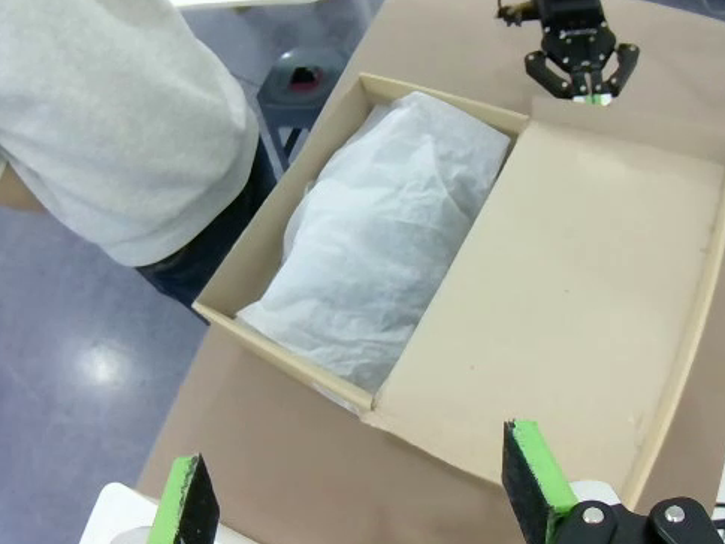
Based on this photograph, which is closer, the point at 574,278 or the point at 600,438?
the point at 600,438

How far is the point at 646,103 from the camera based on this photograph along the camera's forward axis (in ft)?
2.123

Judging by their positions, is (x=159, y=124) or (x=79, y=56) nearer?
(x=79, y=56)

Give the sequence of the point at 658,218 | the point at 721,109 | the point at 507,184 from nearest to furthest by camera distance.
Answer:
the point at 658,218 → the point at 507,184 → the point at 721,109

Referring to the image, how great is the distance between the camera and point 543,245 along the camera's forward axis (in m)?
0.459

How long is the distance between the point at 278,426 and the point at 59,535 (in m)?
1.590

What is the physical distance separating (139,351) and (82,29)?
1.544m

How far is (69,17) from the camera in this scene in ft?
1.426

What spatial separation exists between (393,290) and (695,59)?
1.969 ft

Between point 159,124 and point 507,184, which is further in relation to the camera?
point 159,124

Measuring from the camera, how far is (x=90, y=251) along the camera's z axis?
207.3 cm

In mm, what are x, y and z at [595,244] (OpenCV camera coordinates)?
(202, -24, 440)

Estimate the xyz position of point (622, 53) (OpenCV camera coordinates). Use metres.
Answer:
(0.276, -0.231, 0.497)

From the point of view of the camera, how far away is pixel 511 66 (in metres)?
0.723

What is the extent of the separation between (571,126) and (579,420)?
0.295 meters

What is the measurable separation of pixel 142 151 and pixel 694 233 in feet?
1.828

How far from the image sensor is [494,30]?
2.513ft

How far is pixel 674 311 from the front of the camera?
0.386 meters

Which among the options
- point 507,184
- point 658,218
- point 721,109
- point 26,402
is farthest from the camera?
point 26,402

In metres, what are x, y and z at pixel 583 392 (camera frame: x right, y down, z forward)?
(0.169, 0.091, 0.385)

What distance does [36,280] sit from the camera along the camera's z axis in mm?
2090

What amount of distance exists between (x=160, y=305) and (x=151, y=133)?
1438 mm

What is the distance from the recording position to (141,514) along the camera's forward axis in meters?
0.411
